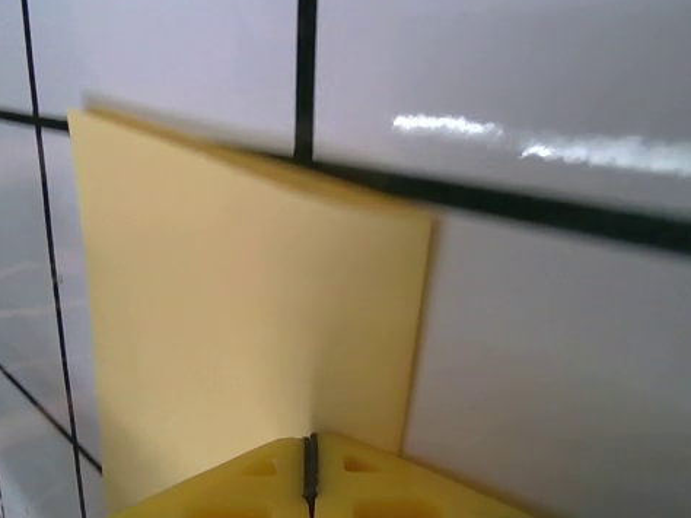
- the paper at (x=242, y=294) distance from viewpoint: 0.101 m
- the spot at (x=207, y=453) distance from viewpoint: 0.122 m
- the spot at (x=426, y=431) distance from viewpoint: 0.081 m
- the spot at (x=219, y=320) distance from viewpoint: 0.108 m
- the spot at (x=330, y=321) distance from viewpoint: 0.087 m
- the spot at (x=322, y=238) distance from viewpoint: 0.084 m
